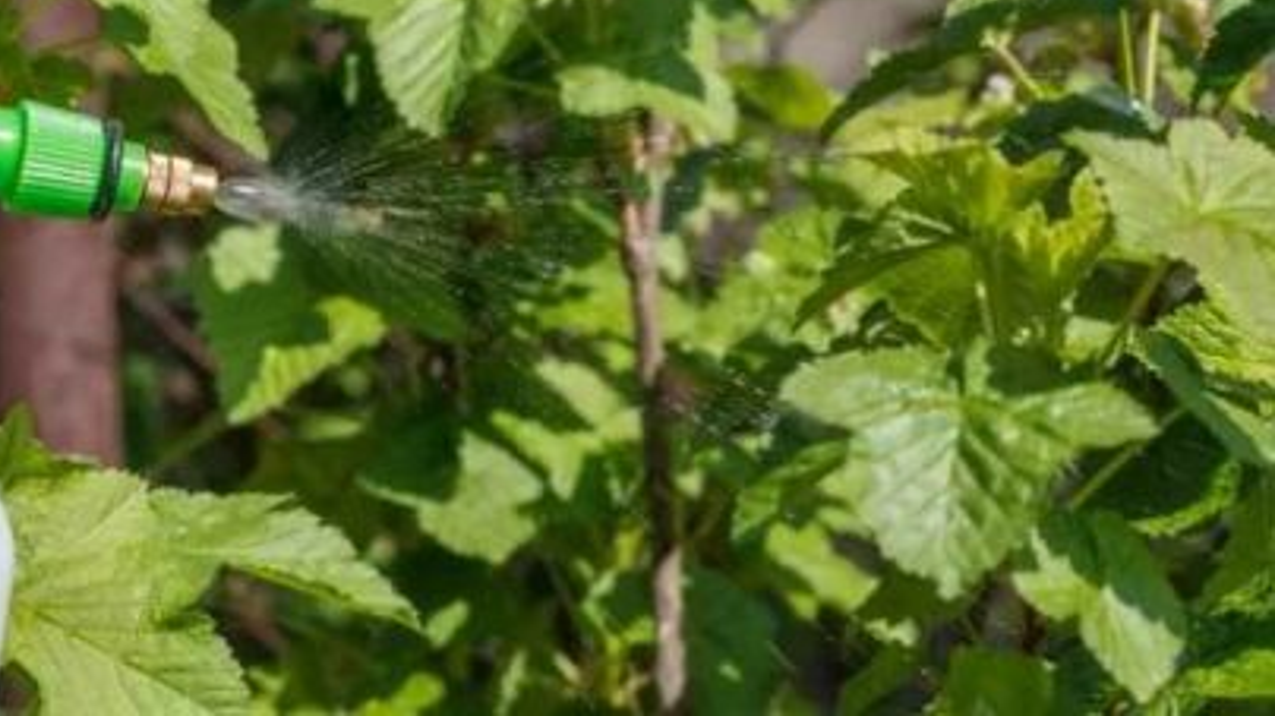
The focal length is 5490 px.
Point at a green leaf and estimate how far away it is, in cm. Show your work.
Pixel: (954, 455)
Opposite edges: (784, 399), (1147, 436)
Size in pixels = √((1147 - 784)² + (436 - 399)²) = 365 px
Physical size ≈ 9.0 cm
Depth = focal length × physical size / size in pixels = 5490 × 9.0 / 365 = 135.4 cm
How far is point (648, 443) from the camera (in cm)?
171.6
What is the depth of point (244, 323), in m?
1.772
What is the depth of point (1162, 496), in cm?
146.7
